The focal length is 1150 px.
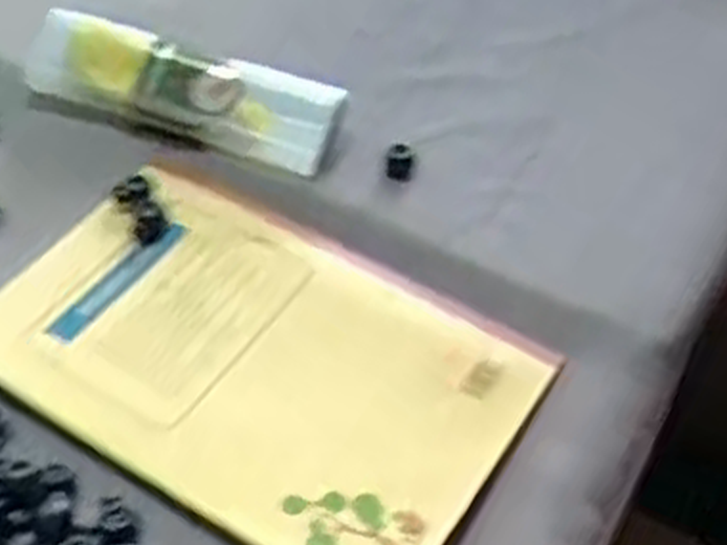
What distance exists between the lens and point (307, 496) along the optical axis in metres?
0.421

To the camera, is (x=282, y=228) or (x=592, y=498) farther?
(x=282, y=228)

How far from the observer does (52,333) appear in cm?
45.7

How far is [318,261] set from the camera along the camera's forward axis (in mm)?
501

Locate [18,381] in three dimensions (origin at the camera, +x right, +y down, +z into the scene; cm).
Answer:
(-13.5, 4.3, 43.9)

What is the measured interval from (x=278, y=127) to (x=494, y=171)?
0.332 ft

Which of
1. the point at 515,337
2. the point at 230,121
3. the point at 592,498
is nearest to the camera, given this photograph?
the point at 592,498

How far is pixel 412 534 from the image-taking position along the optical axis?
412mm

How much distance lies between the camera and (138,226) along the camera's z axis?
49.5cm

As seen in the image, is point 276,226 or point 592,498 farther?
point 276,226

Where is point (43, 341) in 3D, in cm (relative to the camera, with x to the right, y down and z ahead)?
(-12.9, 2.8, 45.2)

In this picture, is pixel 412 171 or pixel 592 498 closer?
pixel 592 498

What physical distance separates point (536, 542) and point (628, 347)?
0.303 feet

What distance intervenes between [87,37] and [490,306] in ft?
0.765

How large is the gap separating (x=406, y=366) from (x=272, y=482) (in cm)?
7.7

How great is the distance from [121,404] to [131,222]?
0.299 feet

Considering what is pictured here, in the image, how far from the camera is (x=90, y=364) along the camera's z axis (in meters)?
0.452

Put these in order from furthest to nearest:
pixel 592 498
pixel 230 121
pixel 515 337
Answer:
pixel 230 121 > pixel 515 337 > pixel 592 498

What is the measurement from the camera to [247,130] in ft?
1.749

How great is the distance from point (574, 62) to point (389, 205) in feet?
0.747

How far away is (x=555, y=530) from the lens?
42.3cm

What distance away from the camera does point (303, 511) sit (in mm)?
413

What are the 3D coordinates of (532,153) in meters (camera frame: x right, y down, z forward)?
(0.077, -0.054, 0.537)
